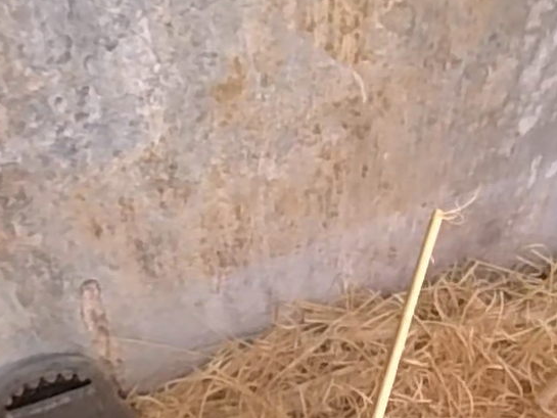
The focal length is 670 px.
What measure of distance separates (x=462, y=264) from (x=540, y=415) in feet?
0.856

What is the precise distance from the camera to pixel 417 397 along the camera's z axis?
37.16 inches

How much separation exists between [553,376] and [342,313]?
322 mm

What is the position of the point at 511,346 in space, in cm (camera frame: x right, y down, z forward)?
(35.0, 20.8, 97.7)

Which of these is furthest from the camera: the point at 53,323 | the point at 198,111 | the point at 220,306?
the point at 220,306

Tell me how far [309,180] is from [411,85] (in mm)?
171

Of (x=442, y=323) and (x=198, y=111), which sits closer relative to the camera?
(x=198, y=111)

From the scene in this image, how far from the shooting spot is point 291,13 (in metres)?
0.673

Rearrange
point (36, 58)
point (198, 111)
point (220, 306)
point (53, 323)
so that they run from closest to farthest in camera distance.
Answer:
point (36, 58) < point (198, 111) < point (53, 323) < point (220, 306)

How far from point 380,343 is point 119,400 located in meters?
0.362

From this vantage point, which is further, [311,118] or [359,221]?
[359,221]

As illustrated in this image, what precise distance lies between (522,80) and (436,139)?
14.5 cm

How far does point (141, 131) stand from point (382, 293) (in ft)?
1.555

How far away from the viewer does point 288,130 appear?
0.767m

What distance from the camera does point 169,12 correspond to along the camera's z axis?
0.629 meters

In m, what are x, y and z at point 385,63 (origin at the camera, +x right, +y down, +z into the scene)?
(0.124, -0.167, 0.762)

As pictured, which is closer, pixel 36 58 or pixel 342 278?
pixel 36 58

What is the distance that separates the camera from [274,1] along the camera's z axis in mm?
658

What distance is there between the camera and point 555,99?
92.5cm

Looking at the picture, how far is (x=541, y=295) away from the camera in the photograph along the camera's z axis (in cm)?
105.8

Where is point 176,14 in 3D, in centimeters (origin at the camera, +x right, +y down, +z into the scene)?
(-9.3, -17.9, 63.2)

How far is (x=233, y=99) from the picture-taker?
714 mm

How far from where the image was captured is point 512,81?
86.6cm
